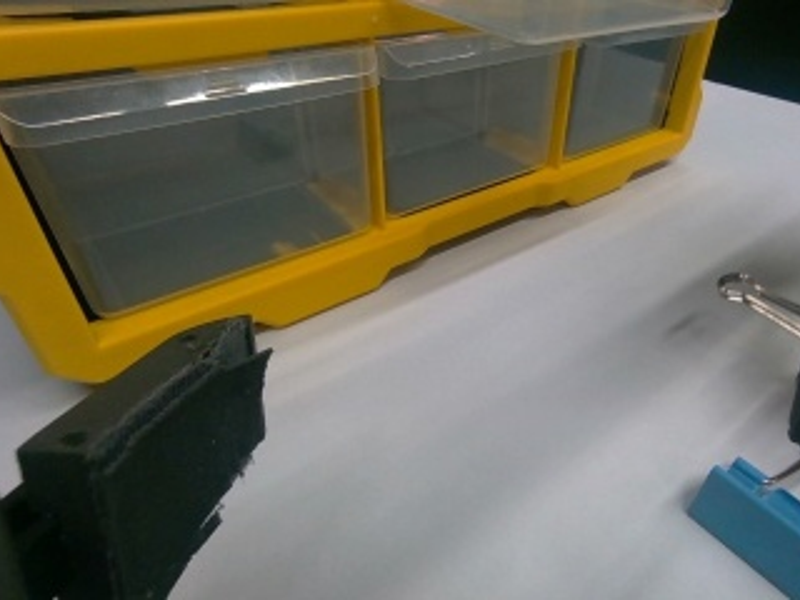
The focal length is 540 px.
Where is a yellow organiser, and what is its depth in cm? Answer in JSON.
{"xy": [213, 156], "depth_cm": 18.9}
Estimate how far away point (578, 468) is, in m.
0.19
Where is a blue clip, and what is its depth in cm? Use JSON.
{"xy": [758, 518], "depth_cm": 15.4}
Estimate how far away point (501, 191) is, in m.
0.29
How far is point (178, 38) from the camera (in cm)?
16.0
